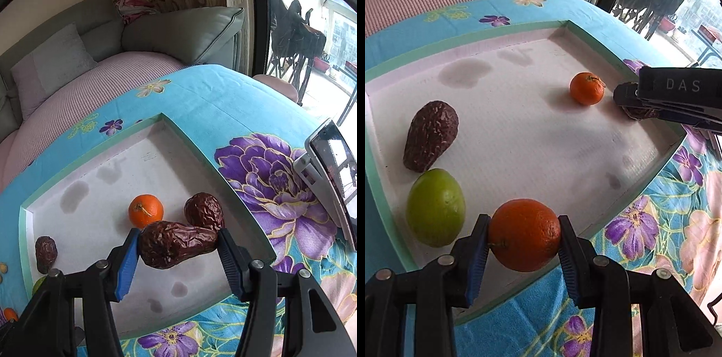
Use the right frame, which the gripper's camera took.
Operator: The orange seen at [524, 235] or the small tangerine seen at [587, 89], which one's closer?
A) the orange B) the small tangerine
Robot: A)
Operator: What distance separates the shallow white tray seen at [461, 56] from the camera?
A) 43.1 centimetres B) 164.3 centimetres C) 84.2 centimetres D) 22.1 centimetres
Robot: D)
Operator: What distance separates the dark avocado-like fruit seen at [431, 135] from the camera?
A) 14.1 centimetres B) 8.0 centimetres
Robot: A)
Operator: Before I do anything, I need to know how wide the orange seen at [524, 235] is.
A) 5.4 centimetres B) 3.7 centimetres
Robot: B)
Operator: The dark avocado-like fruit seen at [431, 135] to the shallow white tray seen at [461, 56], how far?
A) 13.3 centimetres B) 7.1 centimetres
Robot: A)
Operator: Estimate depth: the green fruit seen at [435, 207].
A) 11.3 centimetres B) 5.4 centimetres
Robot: A)
